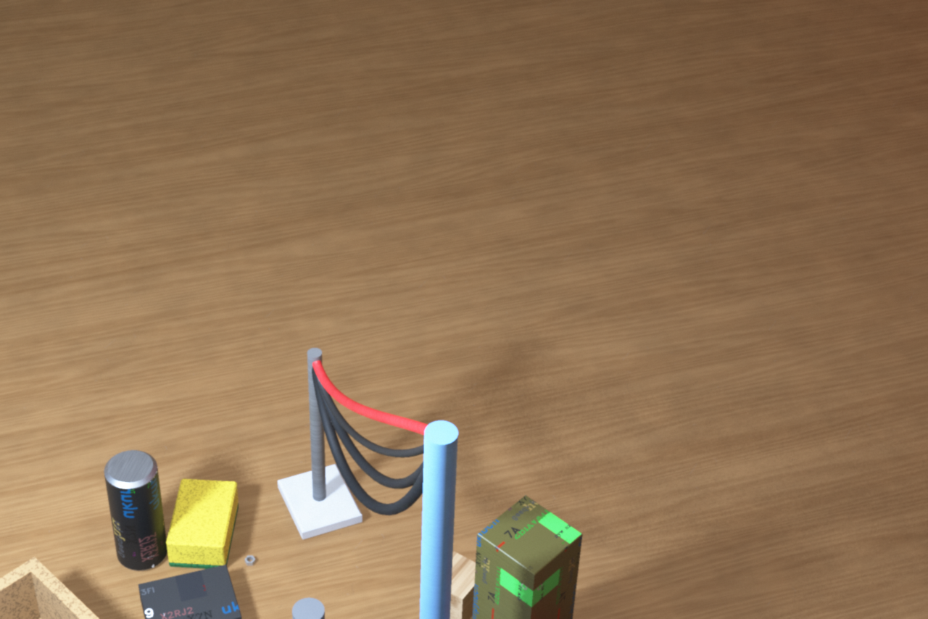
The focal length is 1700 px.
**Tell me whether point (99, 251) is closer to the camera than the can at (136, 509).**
no

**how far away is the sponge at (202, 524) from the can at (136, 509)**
approx. 0.09 meters

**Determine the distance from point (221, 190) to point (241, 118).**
approx. 0.17 meters

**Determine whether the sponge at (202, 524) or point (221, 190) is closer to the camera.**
the sponge at (202, 524)

